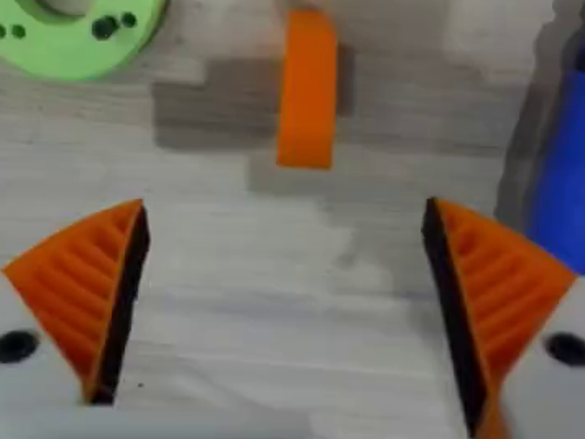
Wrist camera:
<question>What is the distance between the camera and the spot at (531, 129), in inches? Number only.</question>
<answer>11.6</answer>
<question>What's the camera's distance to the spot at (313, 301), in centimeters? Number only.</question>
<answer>34.5</answer>
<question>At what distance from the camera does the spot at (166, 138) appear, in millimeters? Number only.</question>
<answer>296</answer>
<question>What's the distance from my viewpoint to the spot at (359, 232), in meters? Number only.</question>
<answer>0.323</answer>
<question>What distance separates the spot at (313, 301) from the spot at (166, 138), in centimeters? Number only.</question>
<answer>12.4</answer>
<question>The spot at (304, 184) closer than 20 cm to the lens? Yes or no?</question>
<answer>No</answer>
